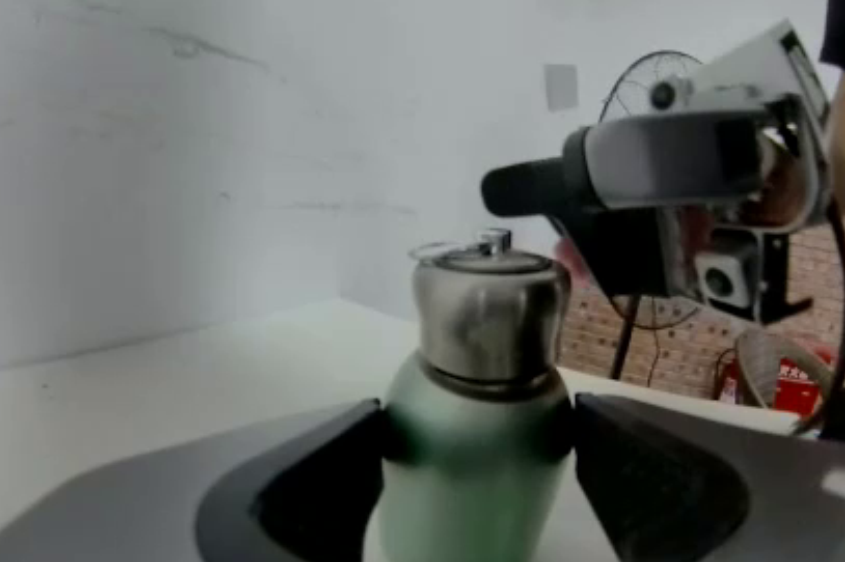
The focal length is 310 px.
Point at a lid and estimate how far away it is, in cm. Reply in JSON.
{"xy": [491, 301], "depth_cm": 9.5}
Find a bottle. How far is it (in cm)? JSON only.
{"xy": [476, 453], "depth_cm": 9.1}
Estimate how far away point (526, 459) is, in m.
0.094
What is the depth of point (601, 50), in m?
1.279
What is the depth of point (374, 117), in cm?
45.5
